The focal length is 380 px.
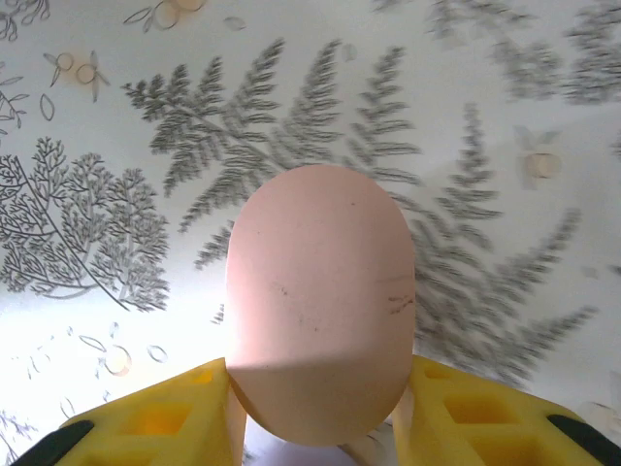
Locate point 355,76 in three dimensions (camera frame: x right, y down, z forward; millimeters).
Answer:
(13, -49, 119)

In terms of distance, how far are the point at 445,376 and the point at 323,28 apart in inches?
4.21

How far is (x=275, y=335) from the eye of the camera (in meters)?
0.078

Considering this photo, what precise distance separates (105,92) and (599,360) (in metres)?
0.174

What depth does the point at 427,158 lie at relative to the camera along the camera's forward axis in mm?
115

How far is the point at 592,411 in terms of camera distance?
0.348 ft

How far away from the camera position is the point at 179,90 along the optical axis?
0.124 meters

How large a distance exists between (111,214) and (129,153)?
0.021 metres

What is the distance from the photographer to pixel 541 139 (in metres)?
0.112

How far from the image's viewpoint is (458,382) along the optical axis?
0.075m

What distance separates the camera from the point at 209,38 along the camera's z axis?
124mm

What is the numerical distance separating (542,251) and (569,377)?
0.036m

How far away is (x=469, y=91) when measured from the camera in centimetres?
11.5

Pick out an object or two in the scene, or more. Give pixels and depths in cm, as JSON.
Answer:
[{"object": "pink egg-shaped charging case", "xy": [321, 301], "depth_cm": 7.8}]

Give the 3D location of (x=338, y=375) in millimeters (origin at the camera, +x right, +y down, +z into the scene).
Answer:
(5, 29, 77)

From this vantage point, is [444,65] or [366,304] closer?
[366,304]

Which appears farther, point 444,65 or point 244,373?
point 444,65
